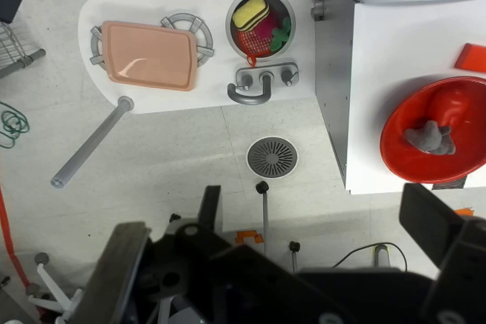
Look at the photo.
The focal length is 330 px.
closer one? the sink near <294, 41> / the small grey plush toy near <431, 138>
the small grey plush toy

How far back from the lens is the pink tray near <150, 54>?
80.3 centimeters

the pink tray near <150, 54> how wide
15.2 centimeters

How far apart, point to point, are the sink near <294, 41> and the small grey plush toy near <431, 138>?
45.7 centimeters

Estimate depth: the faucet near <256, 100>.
73.2 centimeters

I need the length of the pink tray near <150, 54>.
22.6 centimeters

